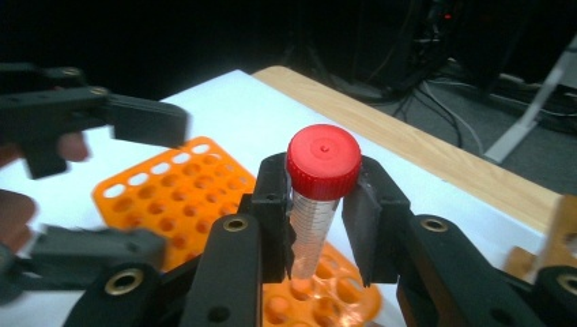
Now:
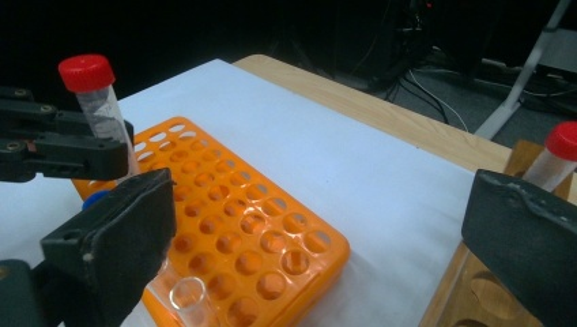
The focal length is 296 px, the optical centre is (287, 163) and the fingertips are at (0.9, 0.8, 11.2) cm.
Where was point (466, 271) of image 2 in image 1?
out of view
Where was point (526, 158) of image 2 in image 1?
[574, 218]
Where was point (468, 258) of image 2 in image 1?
out of view
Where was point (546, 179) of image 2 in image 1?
out of view
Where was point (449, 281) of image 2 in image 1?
out of view
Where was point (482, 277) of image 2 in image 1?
out of view
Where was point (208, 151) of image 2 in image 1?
[234, 178]
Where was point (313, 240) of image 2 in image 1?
[345, 287]
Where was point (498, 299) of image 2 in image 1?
out of view
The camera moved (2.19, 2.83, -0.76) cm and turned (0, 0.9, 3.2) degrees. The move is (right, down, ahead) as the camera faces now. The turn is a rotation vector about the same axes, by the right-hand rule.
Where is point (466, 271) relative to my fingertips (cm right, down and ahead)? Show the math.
In image 1: out of view, so can't triangulate
Estimated depth ≈ 14.7 cm
Right of the camera = (x − centre x) × depth ÷ focal length = (466 − 287) × 14.7 ÷ 296 = 8.9 cm
Down from the camera = (y − centre y) × depth ÷ focal length = (271 − 163) × 14.7 ÷ 296 = 5.4 cm
Offset = (right, down, depth) − fingertips = (8.9, 5.4, 14.7) − (0.9, 0.8, 11.2) = (8.0, 4.6, 3.5) cm
Between the fingers? no
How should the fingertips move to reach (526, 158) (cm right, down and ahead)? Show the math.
In image 1: (574, 218)
Lens distortion: small
Corrected for the turn = (574, 218) rotated by (0, -0.9, -3.2) degrees = (568, 201)
Parallax in y = 201 − 158 = 43 px
Pixels from centre = 201 − 163 = 38 px
Depth = (focal length × move down − pixels from centre × move ahead) ÷ parallax = (296 × 2.83 − 38 × (-0.76)) ÷ 43 = (837.68 − (-28.88)) ÷ 43 = 866.56 ÷ 43 = 20.2 cm
Right of the camera ≈ 16.5 cm
Down from the camera ≈ -0.4 cm
Offset = (right, down, depth) − fingertips = (16.5, -0.4, 20.2) − (0.9, 0.8, 11.2) = (15.6, -1.2, 9.0) cm
Between the fingers? no
